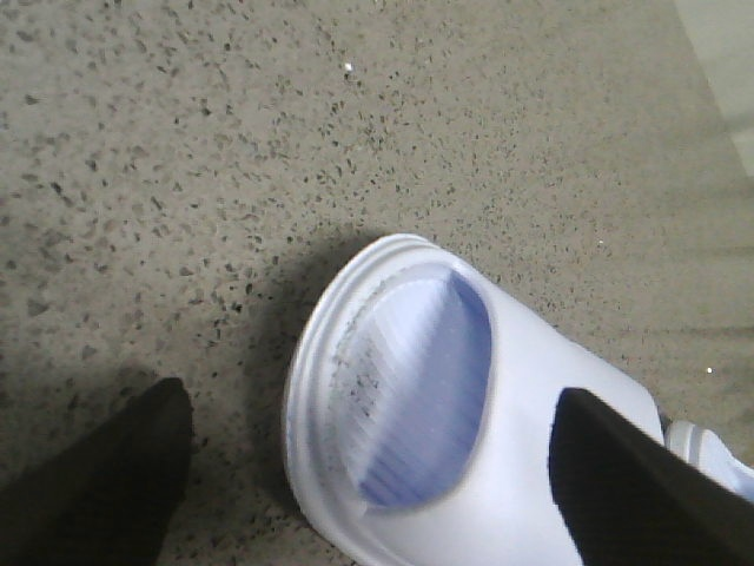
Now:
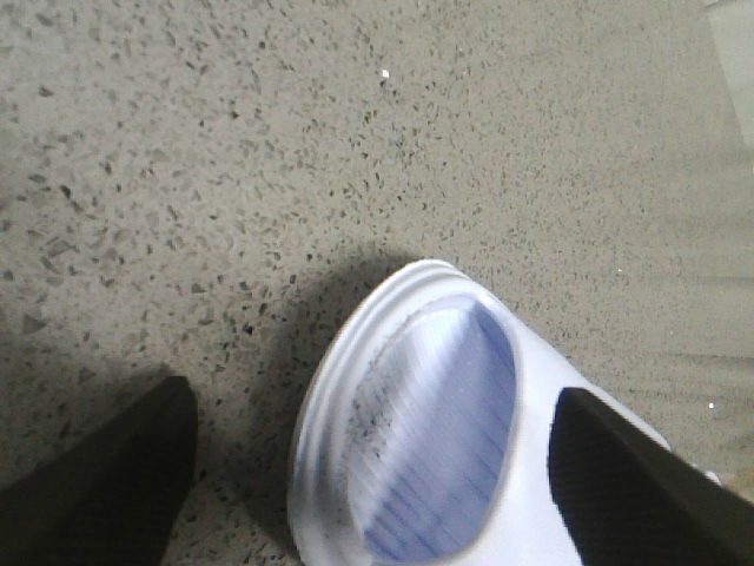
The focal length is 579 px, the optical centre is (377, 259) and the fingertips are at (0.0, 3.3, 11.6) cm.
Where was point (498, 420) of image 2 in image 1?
[480, 377]
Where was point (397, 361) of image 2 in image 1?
[378, 326]
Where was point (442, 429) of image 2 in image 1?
[430, 393]
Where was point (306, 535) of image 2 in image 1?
[303, 485]
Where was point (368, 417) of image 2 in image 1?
[354, 377]
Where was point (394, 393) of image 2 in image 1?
[377, 356]
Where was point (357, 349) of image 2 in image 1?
[335, 313]
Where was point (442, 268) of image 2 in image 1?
[415, 241]
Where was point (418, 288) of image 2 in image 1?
[391, 257]
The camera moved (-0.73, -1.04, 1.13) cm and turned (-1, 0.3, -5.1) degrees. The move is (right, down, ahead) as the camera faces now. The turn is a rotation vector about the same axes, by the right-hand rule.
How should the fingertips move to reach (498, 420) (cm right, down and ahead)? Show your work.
Match in image 1: (480, 377)
Lens distortion: small
Without the rotation = (480, 377) rotated by (1, -0.3, 5.1) degrees = (466, 375)
Shift in y = 375 − 420 = -45 px
Pixels from centre = 375 − 259 = 116 px
Depth = (focal length × move down − pixels from centre × move ahead) / shift = (579 × (-1.04) − 116 × 1.13) / (-45) = (-602.16 − 131.08) / (-45) = -733.24 / (-45) = 16.3 cm
Right of the camera = (x − centre x) × depth / focal length = (498 − 377) × 16.3 / 579 = 3.4 cm
Down from the camera = (y − centre y) × depth / focal length = (420 − 259) × 16.3 / 579 = 4.5 cm
From the fingertips = (right, down, depth) − fingertips = (3.4, 4.5, 16.3) − (0.0, 3.3, 11.6) = (3.4, 1.2, 4.7) cm
Would closing now pinch that exact spot? no
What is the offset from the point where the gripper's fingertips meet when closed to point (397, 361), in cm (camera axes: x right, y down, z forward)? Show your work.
Match in image 1: (378, 326)
Lens distortion: small
Without the rotation = (378, 326) rotated by (1, -0.3, 5.1) degrees = (369, 315)
Shift in y = 315 − 361 = -46 px
Pixels from centre = 315 − 259 = 56 px
Depth = (focal length × move down − pixels from centre × move ahead) / shift = (579 × (-1.04) − 56 × 1.13) / (-46) = (-602.16 − 63.28) / (-46) = -665.44 / (-46) = 14.5 cm
Right of the camera = (x − centre x) × depth / focal length = (397 − 377) × 14.5 / 579 = 0.5 cm
Down from the camera = (y − centre y) × depth / focal length = (361 − 259) × 14.5 / 579 = 2.6 cm
From the fingertips = (right, down, depth) − fingertips = (0.5, 2.6, 14.5) − (0.0, 3.3, 11.6) = (0.5, -0.7, 2.9) cm
Would closing now pinch that exact spot? no
